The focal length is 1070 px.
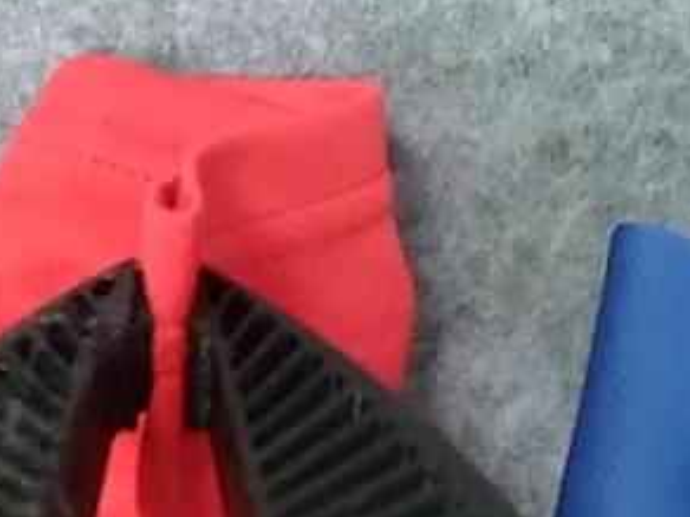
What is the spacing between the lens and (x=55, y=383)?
11.2 cm

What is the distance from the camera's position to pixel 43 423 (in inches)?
4.09

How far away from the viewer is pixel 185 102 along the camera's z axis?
0.153 meters

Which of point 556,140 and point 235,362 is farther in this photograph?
point 556,140

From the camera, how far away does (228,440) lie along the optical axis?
0.113 m

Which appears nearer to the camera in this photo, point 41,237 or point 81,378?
point 81,378

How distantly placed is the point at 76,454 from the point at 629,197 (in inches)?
3.74

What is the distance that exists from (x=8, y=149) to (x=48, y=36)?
0.019 m

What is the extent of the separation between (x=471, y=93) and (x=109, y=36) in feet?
0.183

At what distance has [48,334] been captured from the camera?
0.119 m

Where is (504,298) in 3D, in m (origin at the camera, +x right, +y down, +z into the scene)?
(0.024, 0.006, 0.168)

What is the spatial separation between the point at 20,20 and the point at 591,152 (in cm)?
8.9

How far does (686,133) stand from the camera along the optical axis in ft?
0.538

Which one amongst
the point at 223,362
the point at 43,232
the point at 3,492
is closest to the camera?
the point at 3,492

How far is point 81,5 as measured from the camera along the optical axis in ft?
0.524

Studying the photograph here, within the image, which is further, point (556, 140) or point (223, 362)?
point (556, 140)

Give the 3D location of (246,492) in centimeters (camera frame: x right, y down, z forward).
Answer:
(-0.9, 2.1, 10.1)

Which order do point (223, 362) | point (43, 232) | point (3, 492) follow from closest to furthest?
point (3, 492), point (223, 362), point (43, 232)

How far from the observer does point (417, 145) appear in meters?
0.164

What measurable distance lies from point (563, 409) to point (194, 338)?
2.67 inches

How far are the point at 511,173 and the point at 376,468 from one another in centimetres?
7.4

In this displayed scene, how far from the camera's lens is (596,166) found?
0.164m

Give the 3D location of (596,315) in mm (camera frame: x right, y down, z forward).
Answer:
(35, 8, 159)
